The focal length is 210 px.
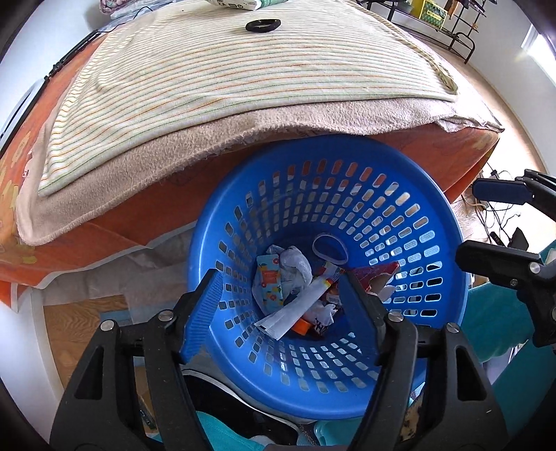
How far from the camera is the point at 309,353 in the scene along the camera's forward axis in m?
0.251

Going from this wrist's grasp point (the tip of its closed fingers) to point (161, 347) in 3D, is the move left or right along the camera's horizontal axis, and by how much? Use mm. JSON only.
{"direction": "left", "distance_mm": 40}

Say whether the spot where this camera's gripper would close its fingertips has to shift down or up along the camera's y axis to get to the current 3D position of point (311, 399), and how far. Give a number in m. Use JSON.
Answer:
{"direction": "down", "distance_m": 0.102}

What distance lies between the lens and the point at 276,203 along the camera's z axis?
0.262 m

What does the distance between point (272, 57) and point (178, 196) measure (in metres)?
0.148

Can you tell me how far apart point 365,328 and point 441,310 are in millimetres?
156

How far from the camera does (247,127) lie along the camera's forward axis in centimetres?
10.9

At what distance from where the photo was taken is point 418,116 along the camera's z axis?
5.53 inches

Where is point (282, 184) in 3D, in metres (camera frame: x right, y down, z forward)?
(0.004, -0.038, 0.233)

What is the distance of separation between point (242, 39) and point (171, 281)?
0.396m

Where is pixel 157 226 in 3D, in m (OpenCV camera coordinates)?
(-0.139, 0.008, 0.217)

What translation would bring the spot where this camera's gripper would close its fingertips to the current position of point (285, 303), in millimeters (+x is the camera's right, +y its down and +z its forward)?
(11, 110, 217)

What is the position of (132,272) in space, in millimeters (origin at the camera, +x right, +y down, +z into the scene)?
(-298, 108, 352)

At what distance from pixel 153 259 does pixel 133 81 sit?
332 mm

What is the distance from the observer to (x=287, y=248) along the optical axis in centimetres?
35.9

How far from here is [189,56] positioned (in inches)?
5.53

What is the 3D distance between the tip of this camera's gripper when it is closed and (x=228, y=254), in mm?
90

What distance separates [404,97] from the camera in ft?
0.469

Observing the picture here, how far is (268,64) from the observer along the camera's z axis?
13.9 centimetres

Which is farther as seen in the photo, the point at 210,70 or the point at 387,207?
the point at 387,207

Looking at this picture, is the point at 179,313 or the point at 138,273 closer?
the point at 179,313

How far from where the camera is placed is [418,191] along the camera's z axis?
0.193 m

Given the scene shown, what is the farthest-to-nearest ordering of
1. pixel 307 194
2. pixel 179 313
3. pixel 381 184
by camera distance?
pixel 307 194, pixel 381 184, pixel 179 313

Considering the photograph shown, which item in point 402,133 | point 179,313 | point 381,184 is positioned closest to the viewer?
point 179,313

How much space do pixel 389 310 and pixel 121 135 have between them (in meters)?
0.342

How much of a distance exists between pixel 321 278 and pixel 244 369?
258 millimetres
